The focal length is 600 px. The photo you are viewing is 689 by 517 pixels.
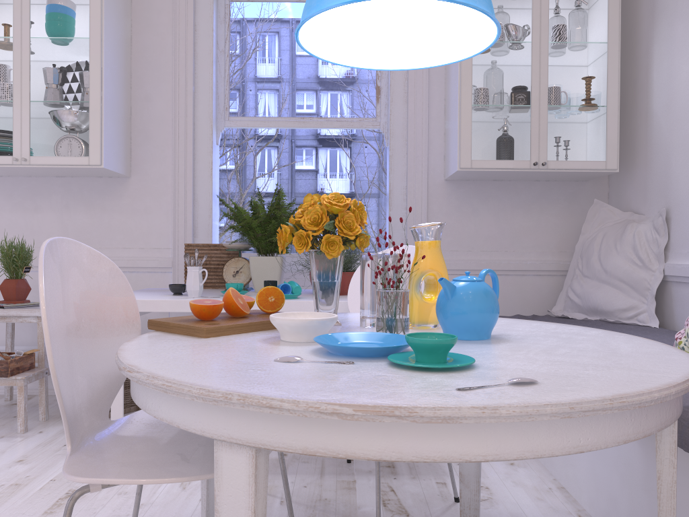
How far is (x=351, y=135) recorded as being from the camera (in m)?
6.75

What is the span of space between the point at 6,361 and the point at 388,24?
84.5 inches

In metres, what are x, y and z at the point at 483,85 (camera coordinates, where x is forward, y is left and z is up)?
(3.02, -0.70, 0.88)

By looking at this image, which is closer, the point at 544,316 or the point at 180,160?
the point at 544,316

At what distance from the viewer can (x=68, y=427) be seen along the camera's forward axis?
3.56ft

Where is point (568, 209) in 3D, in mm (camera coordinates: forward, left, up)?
(3425, -1288, 280)

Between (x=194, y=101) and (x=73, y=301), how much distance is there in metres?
2.45

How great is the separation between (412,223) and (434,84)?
0.81m

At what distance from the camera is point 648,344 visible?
4.10 ft

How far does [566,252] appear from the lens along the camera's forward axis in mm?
3427

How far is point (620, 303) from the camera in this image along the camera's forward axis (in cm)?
287

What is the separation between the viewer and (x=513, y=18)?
3.02 meters

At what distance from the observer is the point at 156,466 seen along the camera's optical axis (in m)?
1.05

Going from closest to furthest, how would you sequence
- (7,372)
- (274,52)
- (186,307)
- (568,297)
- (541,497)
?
(541,497) < (186,307) < (7,372) < (568,297) < (274,52)

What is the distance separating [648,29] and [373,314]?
2.45m

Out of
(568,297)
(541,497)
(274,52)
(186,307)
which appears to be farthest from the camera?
(274,52)

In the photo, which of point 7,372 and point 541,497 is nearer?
point 541,497

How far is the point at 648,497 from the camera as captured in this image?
4.96ft

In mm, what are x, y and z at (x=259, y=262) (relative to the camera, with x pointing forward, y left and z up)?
(2830, 404, -21)

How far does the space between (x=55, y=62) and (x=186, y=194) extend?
924mm

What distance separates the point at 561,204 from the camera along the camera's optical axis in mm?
3424

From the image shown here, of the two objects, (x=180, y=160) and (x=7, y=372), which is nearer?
(x=7, y=372)

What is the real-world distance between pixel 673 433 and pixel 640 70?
260 centimetres
